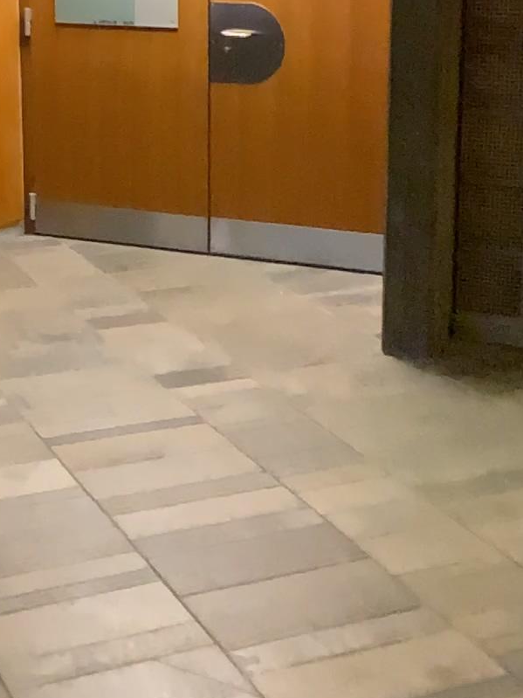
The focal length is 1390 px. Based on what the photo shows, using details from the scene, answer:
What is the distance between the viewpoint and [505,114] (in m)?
4.84

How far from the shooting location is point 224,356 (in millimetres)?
4834

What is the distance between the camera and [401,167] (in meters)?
4.79

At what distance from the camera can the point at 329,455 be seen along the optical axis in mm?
4004

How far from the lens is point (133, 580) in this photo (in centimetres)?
327

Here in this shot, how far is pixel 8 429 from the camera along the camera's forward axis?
13.5 feet

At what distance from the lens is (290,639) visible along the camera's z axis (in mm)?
3037

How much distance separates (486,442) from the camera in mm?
4124
